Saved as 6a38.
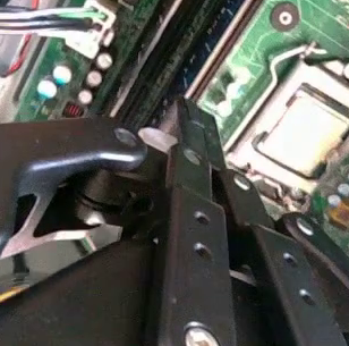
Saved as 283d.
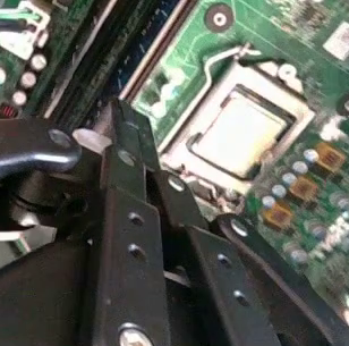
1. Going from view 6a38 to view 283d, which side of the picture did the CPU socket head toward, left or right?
left
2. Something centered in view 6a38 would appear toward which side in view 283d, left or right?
left
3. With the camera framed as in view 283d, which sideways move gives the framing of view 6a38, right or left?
left
